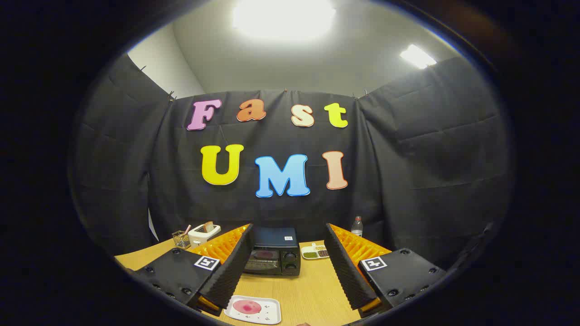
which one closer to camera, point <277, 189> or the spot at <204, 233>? The spot at <204, 233>.
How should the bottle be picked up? Grip its sides gently, keeping it upright.
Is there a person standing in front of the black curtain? No, nobody is standing in front of the curtain.
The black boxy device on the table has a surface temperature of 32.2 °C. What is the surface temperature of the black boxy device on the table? Its surface temperature is 32.2 °C.
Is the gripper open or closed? The gripper is open.
